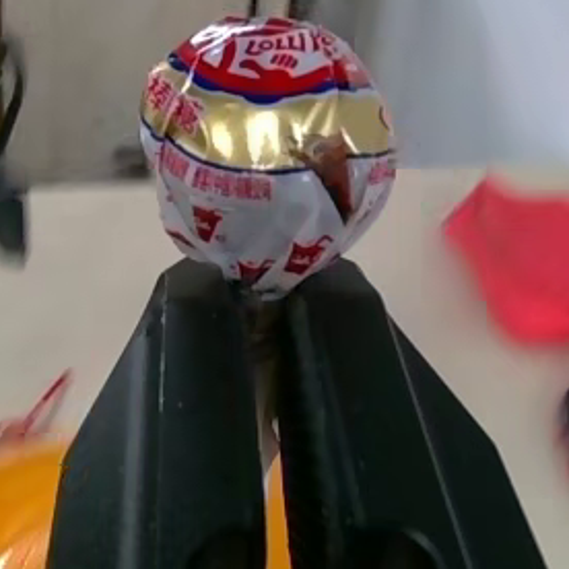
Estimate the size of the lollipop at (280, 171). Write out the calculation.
True size ≈ 2.7 cm
Opposite edges: (188, 39), (339, 255)
Size in the image = √((339 - 188)² + (255 - 39)²) = 264 px
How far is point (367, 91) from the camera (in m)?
0.081
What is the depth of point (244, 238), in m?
0.078
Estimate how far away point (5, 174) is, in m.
0.364
